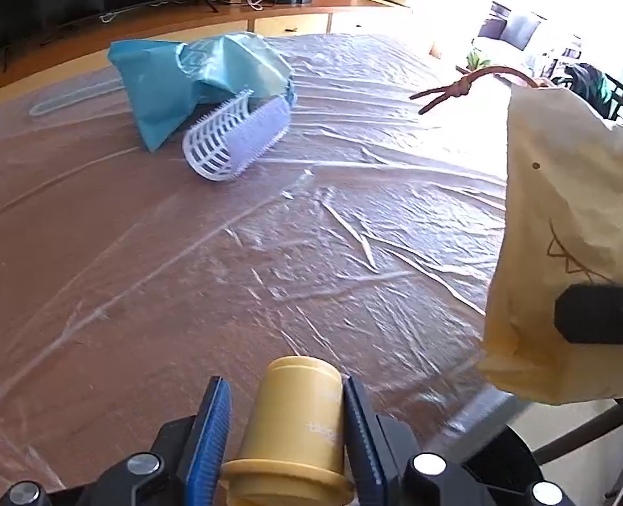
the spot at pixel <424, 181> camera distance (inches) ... 11
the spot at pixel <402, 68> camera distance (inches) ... 17
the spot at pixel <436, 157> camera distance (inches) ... 12
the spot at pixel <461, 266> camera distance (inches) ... 9
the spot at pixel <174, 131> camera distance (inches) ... 11
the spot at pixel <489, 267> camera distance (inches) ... 9
